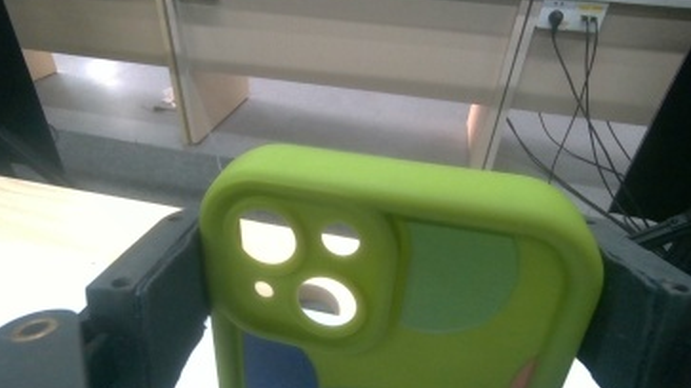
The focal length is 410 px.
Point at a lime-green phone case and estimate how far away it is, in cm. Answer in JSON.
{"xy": [400, 322], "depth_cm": 8.4}
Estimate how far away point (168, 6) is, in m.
1.42
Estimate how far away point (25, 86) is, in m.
1.14
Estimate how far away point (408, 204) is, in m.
0.07
